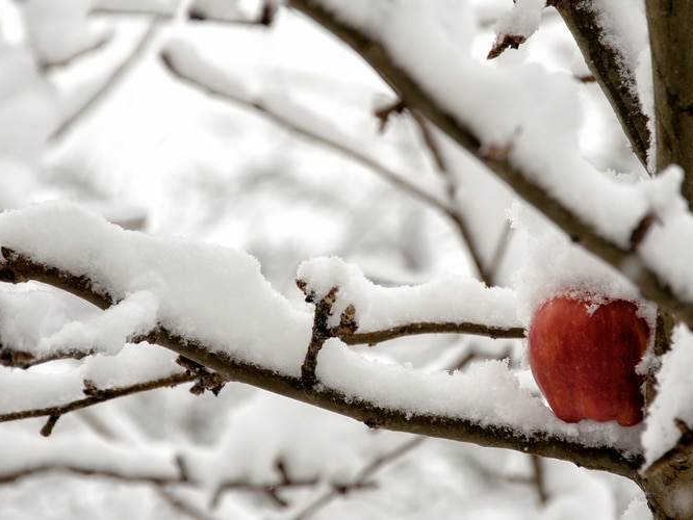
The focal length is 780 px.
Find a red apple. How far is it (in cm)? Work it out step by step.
Position in the image: (590, 359)
Endpoints: (559, 296), (623, 425)
Size in pixels = √((623 − 559)² + (425 − 296)²) = 144 px
True size ≈ 8.0 cm
Distance from the camera = focal length × true size ÷ size in pixels = 780 × 8.0 ÷ 144 = 43.3 cm
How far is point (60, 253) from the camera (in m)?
0.369
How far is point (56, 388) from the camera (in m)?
0.430
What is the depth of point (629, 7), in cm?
42.1
